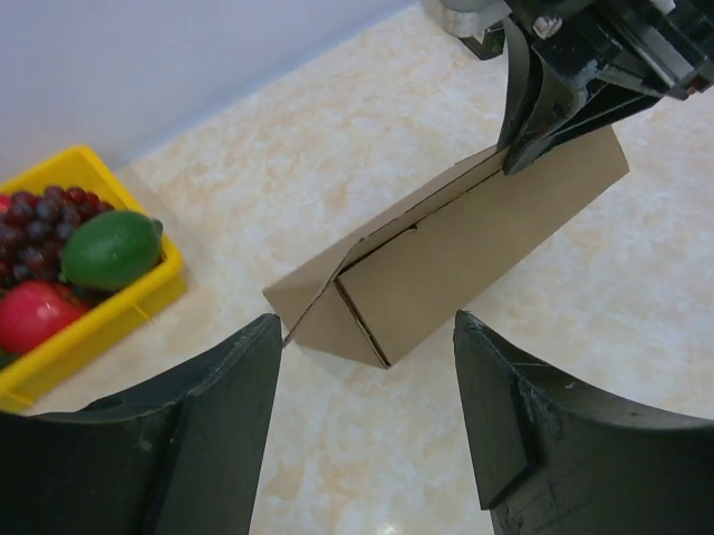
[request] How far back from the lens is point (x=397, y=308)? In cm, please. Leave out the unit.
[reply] 24.2
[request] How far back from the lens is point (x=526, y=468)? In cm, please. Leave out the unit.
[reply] 8.1
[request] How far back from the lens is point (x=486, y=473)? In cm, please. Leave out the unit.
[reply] 10.8
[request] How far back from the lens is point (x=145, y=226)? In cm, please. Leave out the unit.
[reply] 39.2
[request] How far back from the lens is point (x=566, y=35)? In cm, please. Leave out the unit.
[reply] 13.6
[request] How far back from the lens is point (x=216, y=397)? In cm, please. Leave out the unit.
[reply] 8.9
